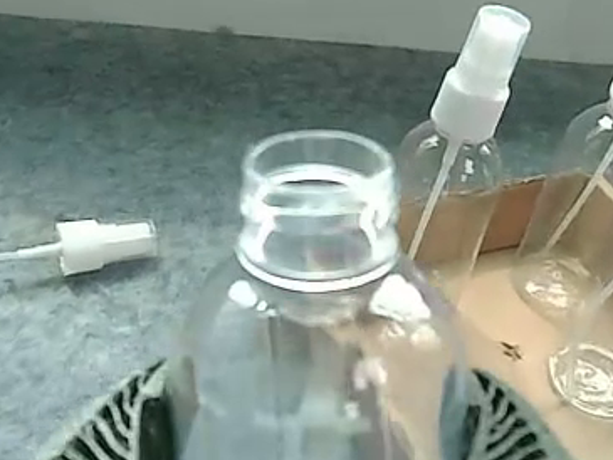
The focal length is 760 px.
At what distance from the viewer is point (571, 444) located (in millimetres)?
296

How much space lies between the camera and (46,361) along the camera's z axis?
0.300 meters

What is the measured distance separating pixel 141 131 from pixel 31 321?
136mm

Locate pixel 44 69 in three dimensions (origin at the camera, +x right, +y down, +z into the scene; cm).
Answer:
(-15.4, -9.4, 44.6)

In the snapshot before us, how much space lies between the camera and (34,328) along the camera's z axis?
0.311 m

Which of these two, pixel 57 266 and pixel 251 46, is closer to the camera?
pixel 57 266

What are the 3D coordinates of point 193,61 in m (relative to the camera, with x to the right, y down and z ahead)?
(-0.069, -0.104, 0.467)

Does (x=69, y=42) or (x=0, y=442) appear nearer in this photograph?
(x=0, y=442)

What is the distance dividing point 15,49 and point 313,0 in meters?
0.187

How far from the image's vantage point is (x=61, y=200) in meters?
0.368

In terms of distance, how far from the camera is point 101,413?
0.109 metres

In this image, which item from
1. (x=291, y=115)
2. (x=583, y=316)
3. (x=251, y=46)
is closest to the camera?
(x=583, y=316)

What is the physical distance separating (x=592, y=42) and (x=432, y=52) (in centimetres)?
11.0

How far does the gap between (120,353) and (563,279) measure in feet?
0.666

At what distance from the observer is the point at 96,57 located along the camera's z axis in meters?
0.459

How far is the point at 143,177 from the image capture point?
386mm

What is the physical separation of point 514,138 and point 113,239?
24.1 cm

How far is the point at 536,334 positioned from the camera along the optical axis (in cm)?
33.5

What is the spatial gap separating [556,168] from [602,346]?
8.0 cm

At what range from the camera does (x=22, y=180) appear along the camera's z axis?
14.80 inches

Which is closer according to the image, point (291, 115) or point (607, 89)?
point (291, 115)

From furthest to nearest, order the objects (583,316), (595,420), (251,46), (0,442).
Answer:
(251,46), (583,316), (595,420), (0,442)

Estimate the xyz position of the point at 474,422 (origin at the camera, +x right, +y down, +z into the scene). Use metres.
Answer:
(0.025, 0.029, 0.114)
